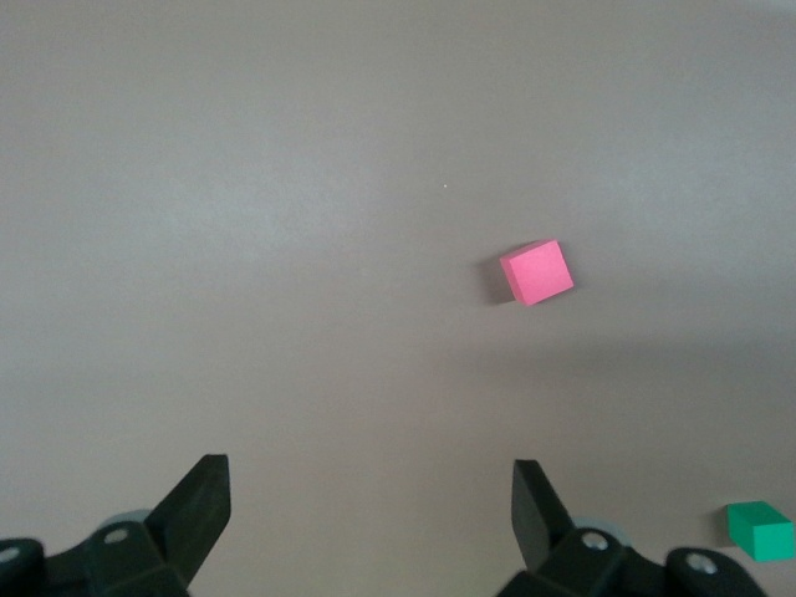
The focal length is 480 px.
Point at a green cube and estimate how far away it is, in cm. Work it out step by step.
Location: (761, 531)
Edges: (758, 501), (763, 559)
Size in pixels = sqrt((763 - 758)**2 + (559 - 501)**2) = 58 px
True size ~ 7.3 cm
Depth = focal length * true size / size in pixels = 480 * 7.3 / 58 = 60.4 cm
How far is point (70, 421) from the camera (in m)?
0.656
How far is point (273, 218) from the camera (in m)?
0.613
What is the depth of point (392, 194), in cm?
60.6
